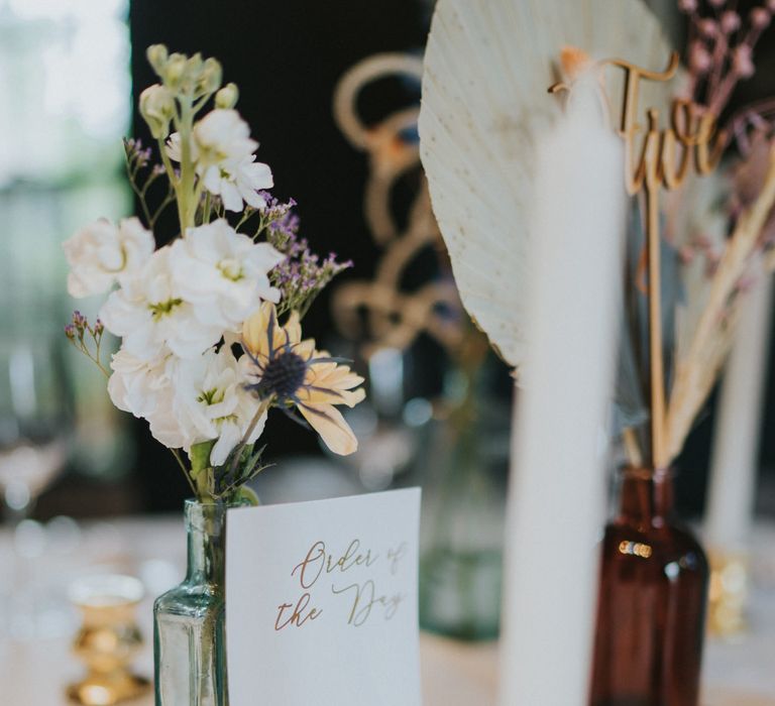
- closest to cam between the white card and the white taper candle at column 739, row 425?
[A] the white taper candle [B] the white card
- B
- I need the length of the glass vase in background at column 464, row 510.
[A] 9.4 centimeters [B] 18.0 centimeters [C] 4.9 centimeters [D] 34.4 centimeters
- B
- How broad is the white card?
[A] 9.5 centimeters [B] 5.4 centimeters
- A
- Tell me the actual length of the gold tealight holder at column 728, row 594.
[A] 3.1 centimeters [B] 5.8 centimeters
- B
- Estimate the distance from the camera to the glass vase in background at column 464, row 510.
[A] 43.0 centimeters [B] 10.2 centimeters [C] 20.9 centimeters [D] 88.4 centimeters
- D
